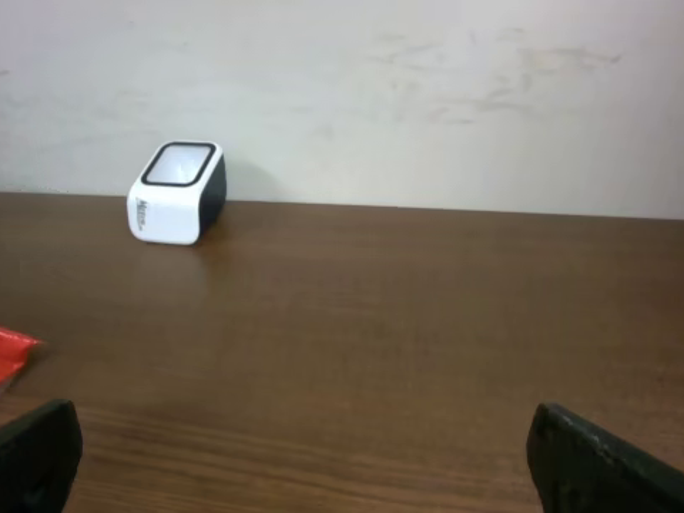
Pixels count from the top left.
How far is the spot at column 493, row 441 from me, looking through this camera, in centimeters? In this image, the depth of the spot at column 493, row 441 is roughly 29.9cm.
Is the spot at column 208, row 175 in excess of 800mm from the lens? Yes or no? no
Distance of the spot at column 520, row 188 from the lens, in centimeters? The spot at column 520, row 188 lies at roughly 60.9cm from the camera.
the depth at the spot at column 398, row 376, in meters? Measured from the camera, the spot at column 398, row 376 is 0.348m away.
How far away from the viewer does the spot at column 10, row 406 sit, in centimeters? The depth of the spot at column 10, row 406 is 30.7cm.
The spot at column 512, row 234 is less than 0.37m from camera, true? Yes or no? no
